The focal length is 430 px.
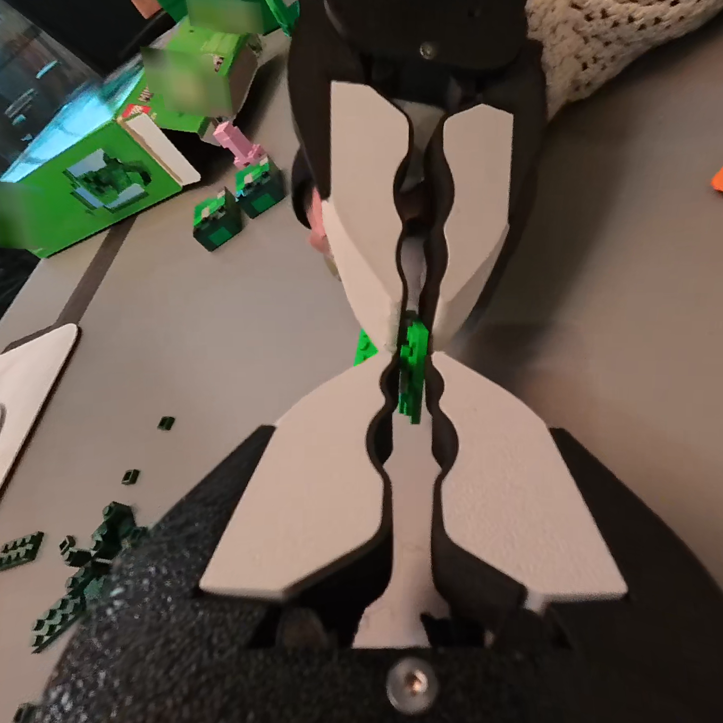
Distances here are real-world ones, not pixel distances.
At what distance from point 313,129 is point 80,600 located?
23.8cm

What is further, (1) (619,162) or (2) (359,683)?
(1) (619,162)

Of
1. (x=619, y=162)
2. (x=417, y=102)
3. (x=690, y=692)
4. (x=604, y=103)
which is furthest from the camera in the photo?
(x=604, y=103)

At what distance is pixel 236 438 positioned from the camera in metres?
0.229

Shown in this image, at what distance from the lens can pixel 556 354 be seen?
0.157 m

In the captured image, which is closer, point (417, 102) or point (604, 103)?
point (417, 102)

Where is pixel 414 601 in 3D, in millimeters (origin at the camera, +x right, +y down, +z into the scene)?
(18, 81, 137)

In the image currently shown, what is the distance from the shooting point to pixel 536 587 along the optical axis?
5.9 centimetres

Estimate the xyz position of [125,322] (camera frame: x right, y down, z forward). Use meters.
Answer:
(-0.188, -0.029, 0.376)

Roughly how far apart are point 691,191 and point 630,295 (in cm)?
5.4

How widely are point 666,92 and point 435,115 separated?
0.125m

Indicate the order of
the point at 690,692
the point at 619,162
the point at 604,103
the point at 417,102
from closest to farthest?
the point at 690,692 → the point at 417,102 → the point at 619,162 → the point at 604,103

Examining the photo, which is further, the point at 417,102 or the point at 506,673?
the point at 417,102

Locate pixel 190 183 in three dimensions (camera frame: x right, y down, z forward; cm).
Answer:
(-16.1, -16.9, 44.8)

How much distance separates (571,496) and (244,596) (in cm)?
5.8

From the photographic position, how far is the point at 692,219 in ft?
0.515

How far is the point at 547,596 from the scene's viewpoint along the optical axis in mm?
58

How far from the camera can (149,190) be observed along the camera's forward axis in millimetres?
474

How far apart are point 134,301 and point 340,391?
0.340 metres

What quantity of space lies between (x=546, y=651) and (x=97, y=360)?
1.279 feet

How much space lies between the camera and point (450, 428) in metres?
0.094

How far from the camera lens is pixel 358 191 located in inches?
5.68

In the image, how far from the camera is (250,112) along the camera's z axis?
0.500 m
